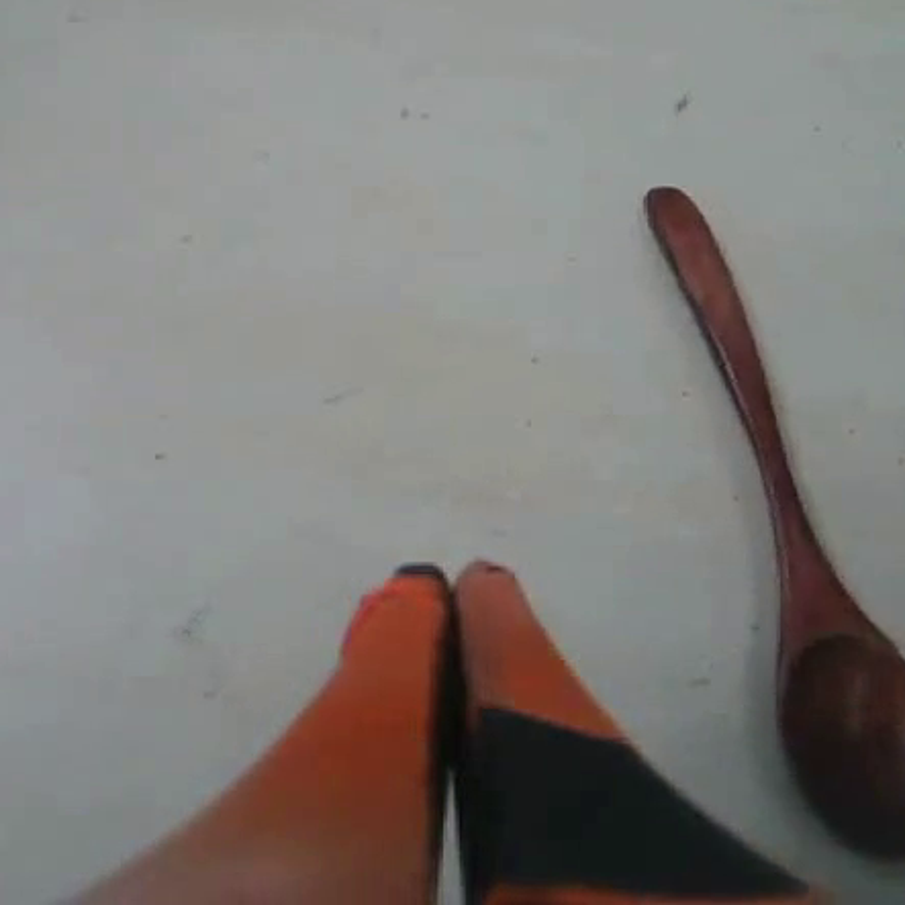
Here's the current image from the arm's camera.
**The spoon: lateral and vertical shift needed to align the TCP? Tell me briefly.**
Approximately 0.096 m right and 0.092 m down.

**What's the approach distance from the fingertips to the spoon? Tell me briefly.**
Around 0.092 m to go.

